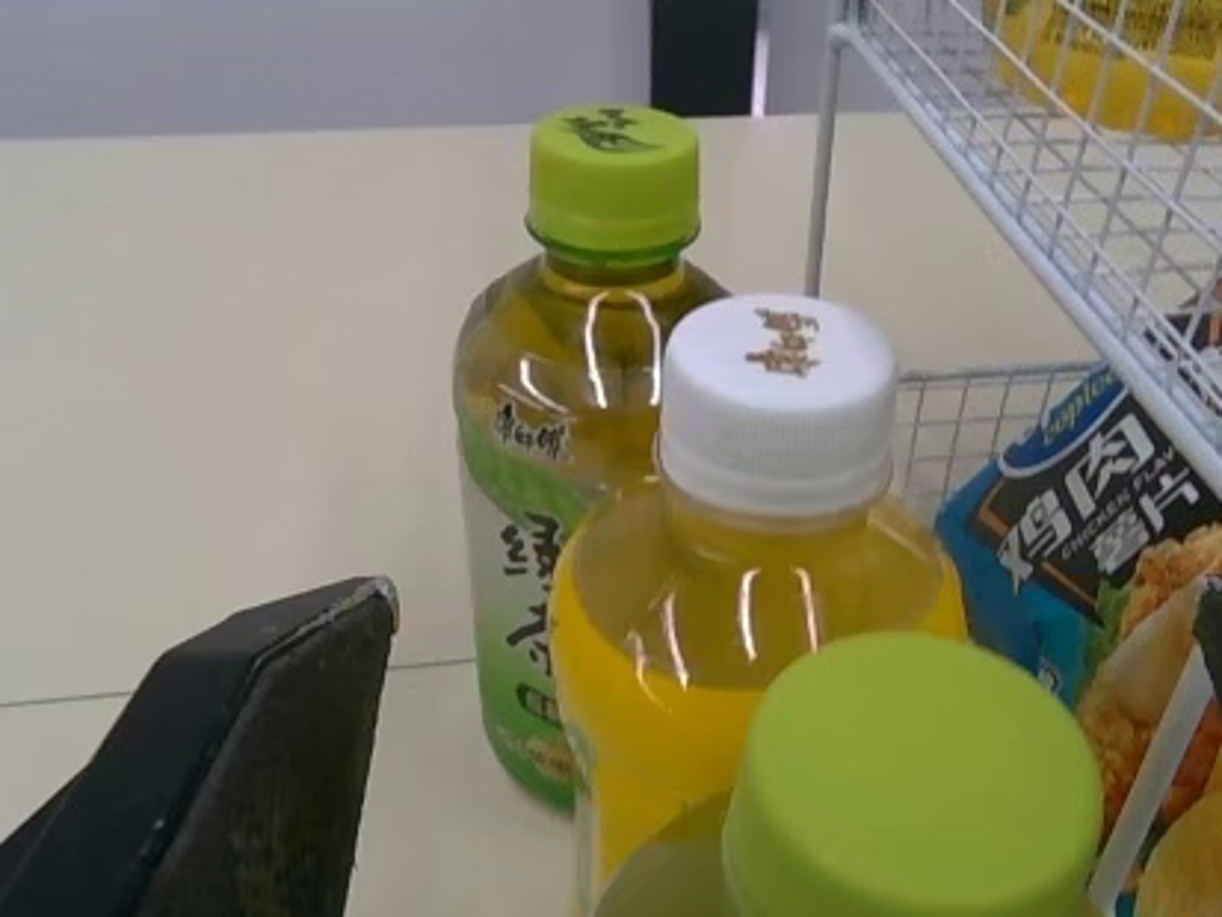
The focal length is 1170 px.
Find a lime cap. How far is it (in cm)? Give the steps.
Pixel: (915, 814)
Edges: (732, 800), (1086, 871)
Span in pixels = sqrt((1086 - 732)^2 + (871 - 800)^2) = 361 px
Real span ≈ 2.5 cm
Depth = focal length * real span / span in pixels = 1170 * 2.5 / 361 = 8.1 cm
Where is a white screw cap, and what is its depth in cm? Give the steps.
Pixel: (776, 383)
Edges: (664, 398), (891, 414)
Span in pixels = sqrt((891 - 664)^2 + (414 - 398)^2) = 228 px
Real span ≈ 2.8 cm
Depth = focal length * real span / span in pixels = 1170 * 2.8 / 228 = 14.4 cm
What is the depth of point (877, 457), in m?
0.15
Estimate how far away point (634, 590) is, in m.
0.16
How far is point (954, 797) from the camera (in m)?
0.08
